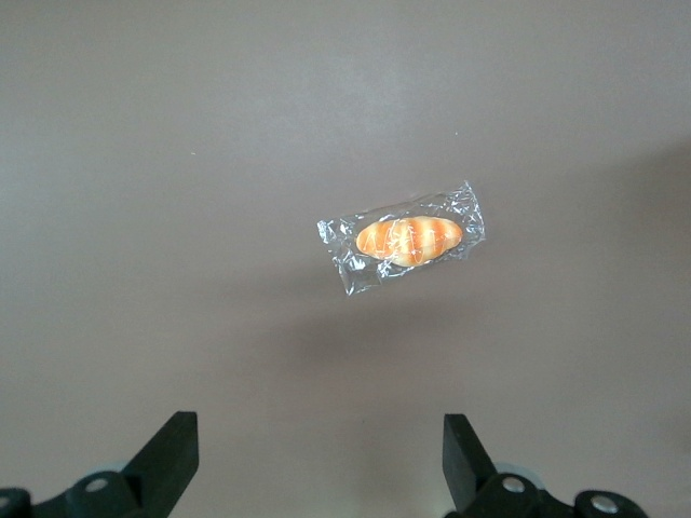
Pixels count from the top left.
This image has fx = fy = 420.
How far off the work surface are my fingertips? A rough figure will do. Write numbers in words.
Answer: Forty centimetres
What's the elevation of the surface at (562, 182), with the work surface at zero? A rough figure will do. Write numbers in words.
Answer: Zero centimetres
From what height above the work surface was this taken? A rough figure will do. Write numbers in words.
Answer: Fifty-five centimetres
